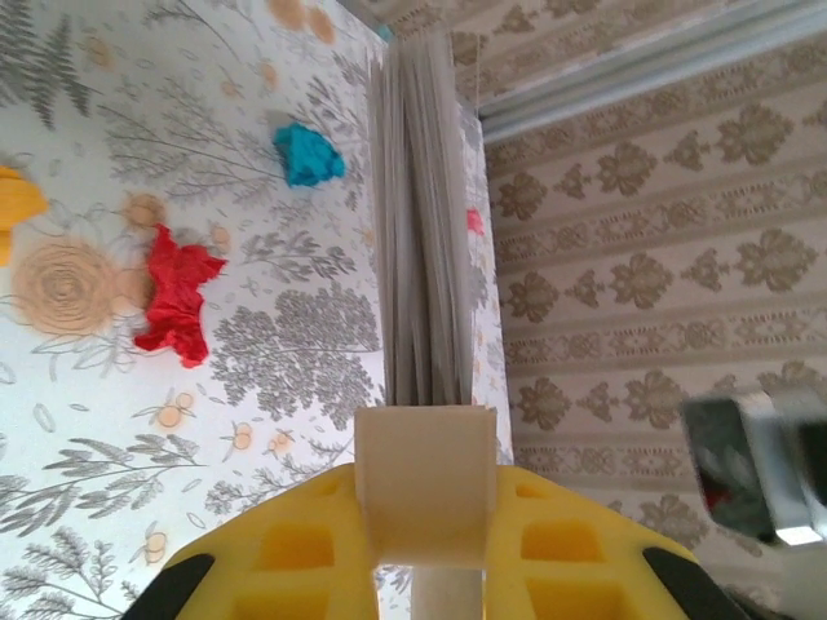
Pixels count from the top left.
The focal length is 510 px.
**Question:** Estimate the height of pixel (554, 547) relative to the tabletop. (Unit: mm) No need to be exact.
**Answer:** It's 225 mm up.

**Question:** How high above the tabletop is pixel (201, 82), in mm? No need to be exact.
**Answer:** Its height is 0 mm.

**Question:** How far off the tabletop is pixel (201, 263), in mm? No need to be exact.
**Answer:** Its height is 19 mm.

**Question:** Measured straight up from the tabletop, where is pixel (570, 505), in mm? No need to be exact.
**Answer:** It's 227 mm up.

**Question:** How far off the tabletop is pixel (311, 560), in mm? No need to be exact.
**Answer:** It's 197 mm up.

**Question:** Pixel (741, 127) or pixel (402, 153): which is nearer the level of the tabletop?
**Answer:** It's pixel (402, 153).

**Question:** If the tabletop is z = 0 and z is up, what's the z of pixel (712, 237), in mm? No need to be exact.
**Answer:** Its height is 238 mm.

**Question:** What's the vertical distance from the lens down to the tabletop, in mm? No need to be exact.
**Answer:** The camera is at 251 mm.

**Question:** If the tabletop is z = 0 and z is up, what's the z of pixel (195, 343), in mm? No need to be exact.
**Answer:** It's 21 mm up.

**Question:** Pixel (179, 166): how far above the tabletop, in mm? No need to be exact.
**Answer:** Its height is 0 mm.

